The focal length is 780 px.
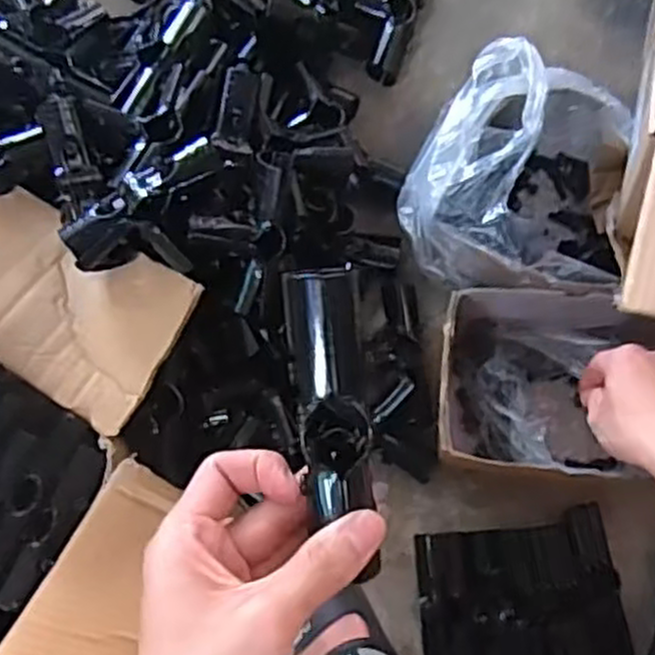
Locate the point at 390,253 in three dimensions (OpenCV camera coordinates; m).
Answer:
(0.060, -0.068, 0.744)

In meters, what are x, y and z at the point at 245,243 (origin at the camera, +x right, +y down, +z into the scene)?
(-0.064, -0.065, 0.630)

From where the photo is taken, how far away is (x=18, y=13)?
2.409 feet

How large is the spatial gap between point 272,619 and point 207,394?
377mm

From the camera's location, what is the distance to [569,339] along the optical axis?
694mm

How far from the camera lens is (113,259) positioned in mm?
619

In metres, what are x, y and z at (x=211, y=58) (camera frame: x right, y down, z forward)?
(-0.105, -0.245, 0.737)

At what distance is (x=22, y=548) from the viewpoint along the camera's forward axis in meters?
0.57

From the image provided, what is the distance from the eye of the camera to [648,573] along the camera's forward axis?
0.66 metres

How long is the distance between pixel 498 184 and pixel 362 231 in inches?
6.20

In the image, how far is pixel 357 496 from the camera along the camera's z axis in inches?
12.62

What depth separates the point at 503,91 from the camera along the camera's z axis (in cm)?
68.1

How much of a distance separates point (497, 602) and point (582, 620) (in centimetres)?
7.2

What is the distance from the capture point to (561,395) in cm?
71.3

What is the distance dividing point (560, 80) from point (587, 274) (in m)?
0.18

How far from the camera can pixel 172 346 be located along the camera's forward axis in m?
0.62

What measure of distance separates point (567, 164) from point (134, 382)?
460 millimetres

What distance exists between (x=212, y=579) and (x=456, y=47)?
670mm
